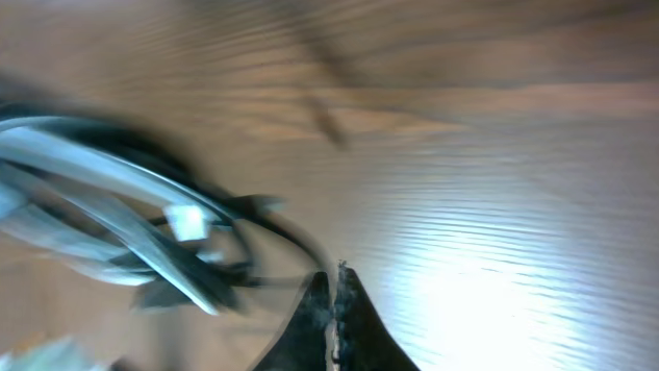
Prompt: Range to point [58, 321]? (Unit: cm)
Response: approx. 81.3 centimetres

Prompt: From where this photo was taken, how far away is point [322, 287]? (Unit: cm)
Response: approx. 8.3 centimetres

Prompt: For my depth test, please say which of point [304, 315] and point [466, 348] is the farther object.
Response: point [466, 348]

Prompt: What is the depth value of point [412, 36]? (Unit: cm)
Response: approx. 20.3 centimetres

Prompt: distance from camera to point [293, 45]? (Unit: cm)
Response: approx. 25.5 centimetres

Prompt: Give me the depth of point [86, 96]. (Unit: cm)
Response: approx. 48.6 centimetres

